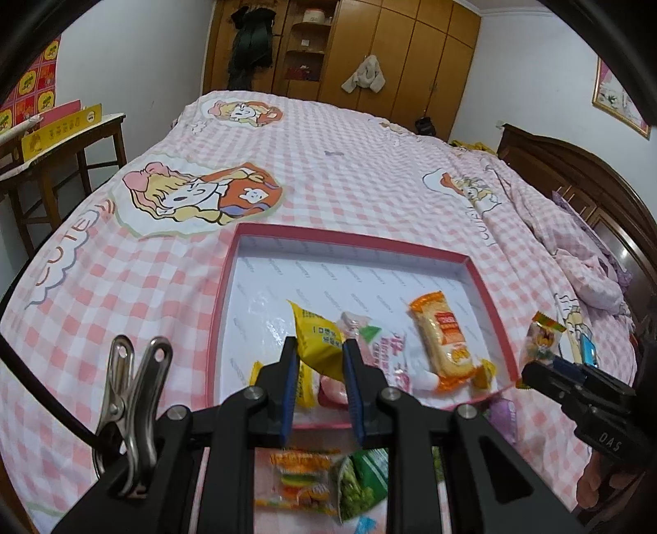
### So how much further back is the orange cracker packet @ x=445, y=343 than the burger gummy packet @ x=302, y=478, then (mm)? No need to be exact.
81

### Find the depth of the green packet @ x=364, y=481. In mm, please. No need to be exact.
116

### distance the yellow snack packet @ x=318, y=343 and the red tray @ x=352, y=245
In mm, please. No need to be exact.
168

